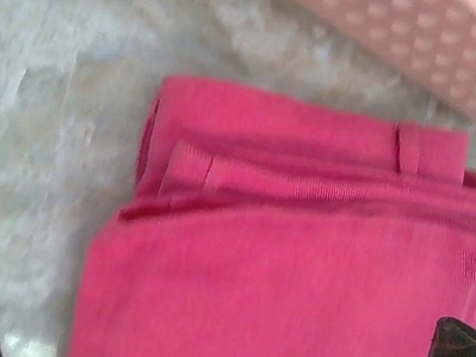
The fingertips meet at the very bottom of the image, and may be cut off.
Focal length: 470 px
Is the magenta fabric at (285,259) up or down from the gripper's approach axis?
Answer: down
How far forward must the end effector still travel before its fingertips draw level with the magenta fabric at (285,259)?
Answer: 10.5 centimeters
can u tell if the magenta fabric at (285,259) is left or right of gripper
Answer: right
